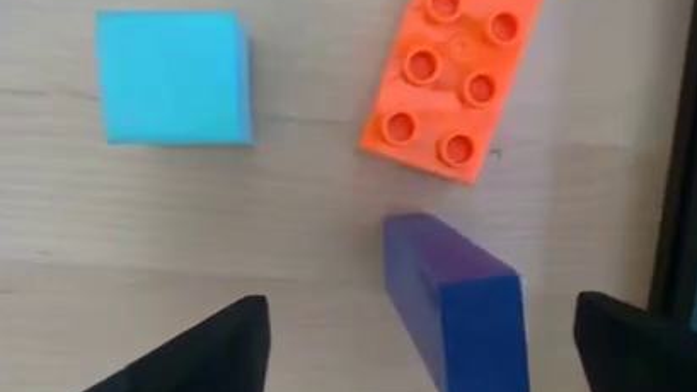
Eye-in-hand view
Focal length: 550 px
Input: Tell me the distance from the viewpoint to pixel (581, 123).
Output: That's 6.0 inches.
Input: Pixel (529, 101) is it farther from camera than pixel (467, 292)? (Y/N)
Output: Y
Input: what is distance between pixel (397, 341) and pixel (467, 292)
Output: Estimated: 3.0 inches.
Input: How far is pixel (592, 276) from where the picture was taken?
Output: Close to 6.1 inches.
